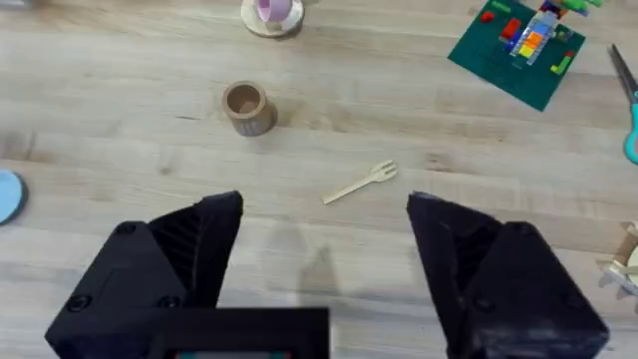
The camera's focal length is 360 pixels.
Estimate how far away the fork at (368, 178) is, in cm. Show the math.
True size ≈ 11.4 cm
Opposite edges: (322, 202), (395, 165)
Size in pixels = √((395 - 322)² + (202 - 165)²) = 82 px
Distance = focal length × true size / size in pixels = 360 × 11.4 / 82 = 50.0 cm
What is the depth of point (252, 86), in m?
0.486
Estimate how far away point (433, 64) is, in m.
0.561
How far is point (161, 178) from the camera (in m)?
0.506
